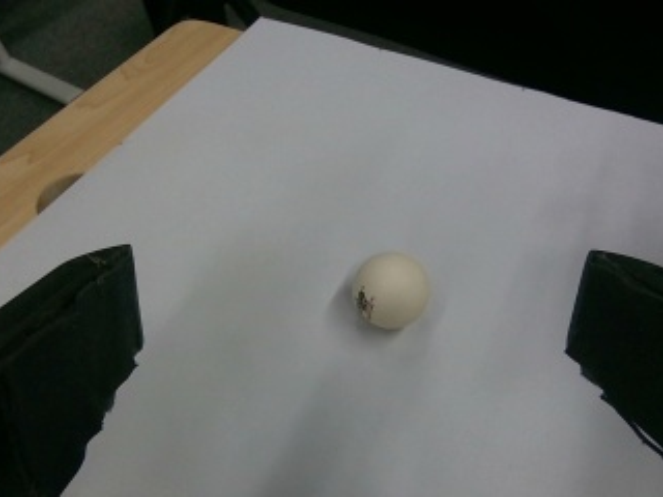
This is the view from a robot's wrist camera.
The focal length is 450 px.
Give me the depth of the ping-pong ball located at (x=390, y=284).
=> 221 mm
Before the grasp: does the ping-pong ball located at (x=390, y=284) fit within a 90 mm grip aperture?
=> yep
